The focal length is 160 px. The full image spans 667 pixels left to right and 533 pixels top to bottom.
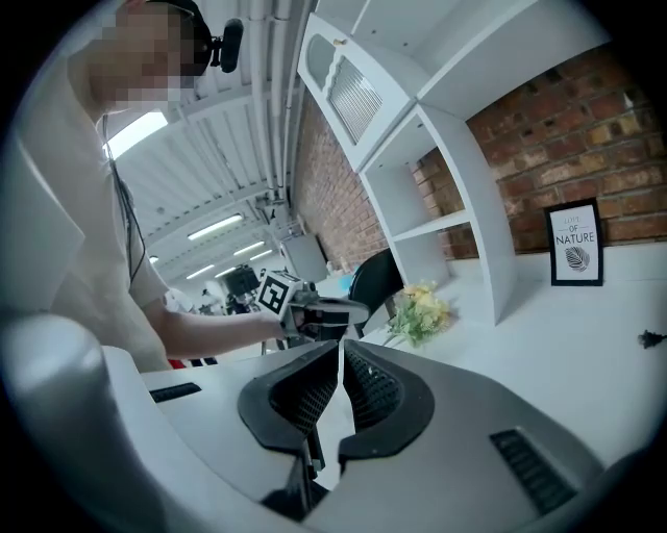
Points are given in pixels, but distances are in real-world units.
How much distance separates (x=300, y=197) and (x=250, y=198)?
4.365 feet

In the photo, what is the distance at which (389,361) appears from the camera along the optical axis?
77 millimetres

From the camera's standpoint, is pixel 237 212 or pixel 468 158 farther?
pixel 237 212

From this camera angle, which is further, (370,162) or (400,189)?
(400,189)

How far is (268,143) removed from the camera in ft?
4.692

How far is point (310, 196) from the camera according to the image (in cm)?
202.2

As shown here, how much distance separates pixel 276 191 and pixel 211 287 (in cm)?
273.4

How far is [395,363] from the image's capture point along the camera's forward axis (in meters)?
0.074

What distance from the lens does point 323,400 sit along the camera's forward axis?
0.083 meters

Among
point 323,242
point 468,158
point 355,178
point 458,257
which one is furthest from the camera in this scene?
point 323,242

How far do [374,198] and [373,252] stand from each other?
2.477 feet

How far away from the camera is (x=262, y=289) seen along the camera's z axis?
0.253m

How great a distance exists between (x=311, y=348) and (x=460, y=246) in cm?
69.5

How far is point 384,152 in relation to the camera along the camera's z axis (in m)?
0.358

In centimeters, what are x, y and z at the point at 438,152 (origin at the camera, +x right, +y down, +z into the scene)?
(36.0, -42.1, 45.6)

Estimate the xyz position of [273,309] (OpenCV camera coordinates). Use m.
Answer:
(-0.111, 0.073, 0.240)

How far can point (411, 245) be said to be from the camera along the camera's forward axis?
1.646ft

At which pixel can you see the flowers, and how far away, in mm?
(423,310), 354 mm
